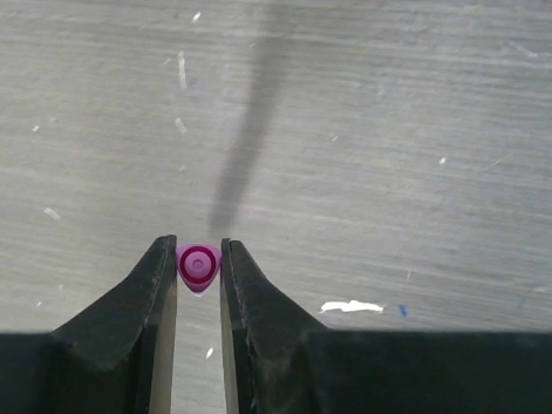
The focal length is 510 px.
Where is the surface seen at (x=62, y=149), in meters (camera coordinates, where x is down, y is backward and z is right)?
(-0.030, -0.249, -0.110)

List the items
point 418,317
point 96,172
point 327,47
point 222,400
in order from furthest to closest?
point 222,400, point 418,317, point 96,172, point 327,47

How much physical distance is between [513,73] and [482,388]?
208 mm

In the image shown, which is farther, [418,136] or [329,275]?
[329,275]

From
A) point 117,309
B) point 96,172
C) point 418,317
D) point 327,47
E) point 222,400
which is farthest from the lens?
point 222,400

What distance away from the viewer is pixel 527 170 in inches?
9.19

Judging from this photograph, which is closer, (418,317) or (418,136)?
(418,136)

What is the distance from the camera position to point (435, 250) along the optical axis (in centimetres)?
25.8

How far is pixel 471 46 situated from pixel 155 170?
15.1 cm

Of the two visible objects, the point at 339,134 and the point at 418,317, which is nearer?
the point at 339,134

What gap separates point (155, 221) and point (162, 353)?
0.18m

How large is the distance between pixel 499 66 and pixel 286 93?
0.280 ft

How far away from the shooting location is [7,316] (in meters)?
0.31

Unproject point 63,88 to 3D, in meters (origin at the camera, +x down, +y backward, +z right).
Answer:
(-0.057, -0.232, -0.103)

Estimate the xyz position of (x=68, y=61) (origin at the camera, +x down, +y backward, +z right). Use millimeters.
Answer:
(-68, -225, -97)

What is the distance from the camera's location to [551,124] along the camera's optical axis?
0.732ft

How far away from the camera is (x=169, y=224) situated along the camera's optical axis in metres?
0.27

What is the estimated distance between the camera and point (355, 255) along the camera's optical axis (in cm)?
26.3

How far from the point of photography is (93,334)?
75 mm

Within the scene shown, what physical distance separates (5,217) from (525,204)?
26.7 cm

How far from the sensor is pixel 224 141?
239mm

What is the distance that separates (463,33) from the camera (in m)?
0.21

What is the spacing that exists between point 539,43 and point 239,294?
17.4 centimetres
